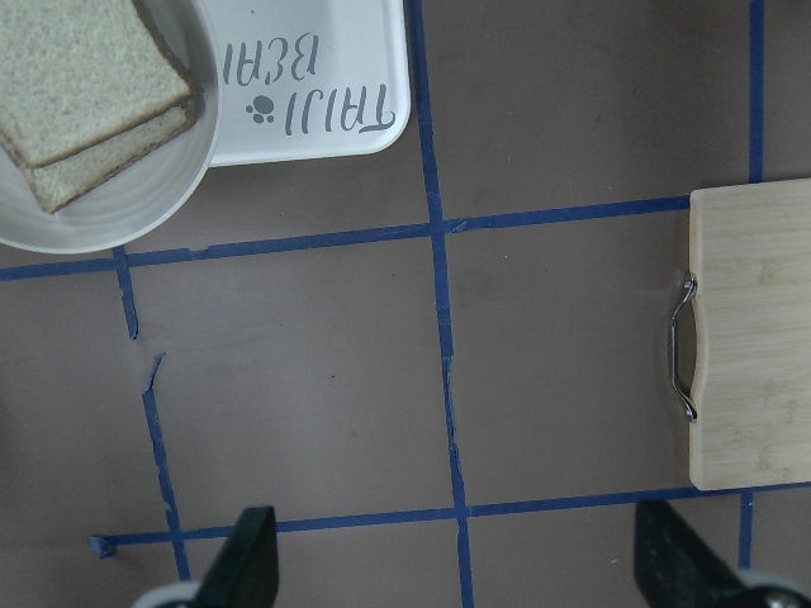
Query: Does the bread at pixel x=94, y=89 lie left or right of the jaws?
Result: left
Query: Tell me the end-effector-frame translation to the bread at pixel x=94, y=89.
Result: left: 0.181 m / up: 0.159 m / forward: 0.170 m
